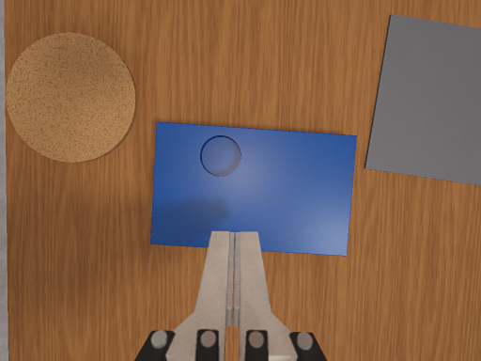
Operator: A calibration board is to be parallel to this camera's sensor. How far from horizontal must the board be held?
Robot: 3°
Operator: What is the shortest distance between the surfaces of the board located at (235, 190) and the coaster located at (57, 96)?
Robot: 19 millimetres
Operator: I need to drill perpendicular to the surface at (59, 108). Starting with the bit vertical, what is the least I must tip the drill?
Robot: 0°
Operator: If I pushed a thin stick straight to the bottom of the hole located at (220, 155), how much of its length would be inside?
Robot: 8 millimetres
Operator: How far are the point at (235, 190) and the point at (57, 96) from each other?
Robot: 135 millimetres
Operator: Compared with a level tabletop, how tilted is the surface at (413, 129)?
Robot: 0°
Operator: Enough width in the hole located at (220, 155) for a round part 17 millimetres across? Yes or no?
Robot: yes
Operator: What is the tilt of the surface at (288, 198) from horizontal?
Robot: 0°
